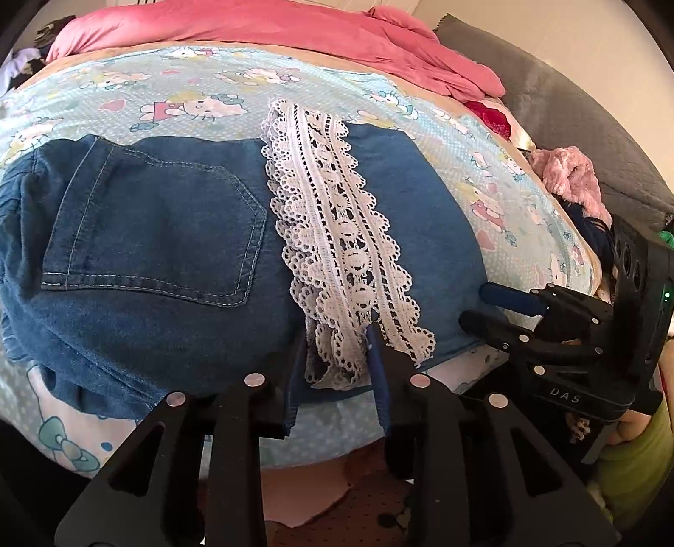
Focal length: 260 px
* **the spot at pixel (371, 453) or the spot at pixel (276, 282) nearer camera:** The spot at pixel (276, 282)
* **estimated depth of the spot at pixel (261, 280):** 0.123 m
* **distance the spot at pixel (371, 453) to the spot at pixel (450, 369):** 0.393 m
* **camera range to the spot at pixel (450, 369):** 0.161 m
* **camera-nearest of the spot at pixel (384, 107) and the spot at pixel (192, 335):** The spot at pixel (192, 335)
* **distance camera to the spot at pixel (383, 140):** 0.228 m
